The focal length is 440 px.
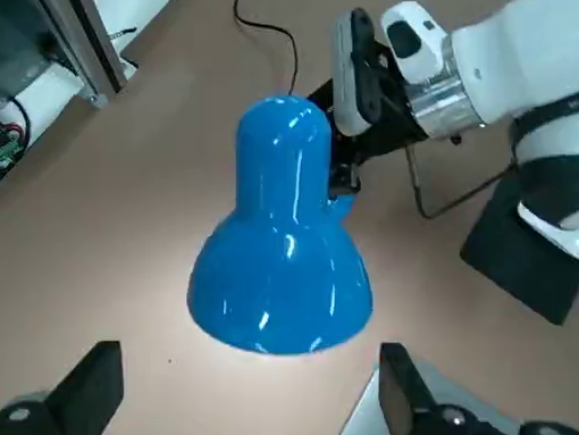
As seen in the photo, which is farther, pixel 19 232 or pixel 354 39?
pixel 19 232

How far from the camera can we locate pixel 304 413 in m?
0.519

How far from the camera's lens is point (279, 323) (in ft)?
0.748

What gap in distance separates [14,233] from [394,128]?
451 millimetres

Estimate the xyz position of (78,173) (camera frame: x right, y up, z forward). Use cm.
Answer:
(-26.3, 5.5, 53.9)

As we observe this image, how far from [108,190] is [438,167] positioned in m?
0.436

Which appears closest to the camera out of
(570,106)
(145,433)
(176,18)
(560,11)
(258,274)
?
(258,274)

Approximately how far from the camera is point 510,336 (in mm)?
571

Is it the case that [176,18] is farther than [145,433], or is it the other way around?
[176,18]

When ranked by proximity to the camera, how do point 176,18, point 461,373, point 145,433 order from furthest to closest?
point 176,18 → point 461,373 → point 145,433

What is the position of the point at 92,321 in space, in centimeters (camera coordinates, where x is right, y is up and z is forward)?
(-22.9, -12.2, 50.7)

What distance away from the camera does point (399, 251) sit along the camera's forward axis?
1.885ft

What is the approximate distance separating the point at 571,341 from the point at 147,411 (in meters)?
0.536

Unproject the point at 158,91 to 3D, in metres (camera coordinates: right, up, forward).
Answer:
(-0.174, 0.167, 0.575)

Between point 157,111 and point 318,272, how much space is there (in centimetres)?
41.6

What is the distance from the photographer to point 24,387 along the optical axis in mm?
483

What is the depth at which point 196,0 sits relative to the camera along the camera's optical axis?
0.611 meters

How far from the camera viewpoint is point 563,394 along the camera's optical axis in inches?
22.22

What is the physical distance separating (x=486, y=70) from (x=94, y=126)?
45.4 centimetres

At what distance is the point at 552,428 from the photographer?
0.305 feet

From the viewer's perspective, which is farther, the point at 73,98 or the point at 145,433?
the point at 73,98

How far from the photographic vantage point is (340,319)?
236 millimetres

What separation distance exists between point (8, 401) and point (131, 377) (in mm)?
132
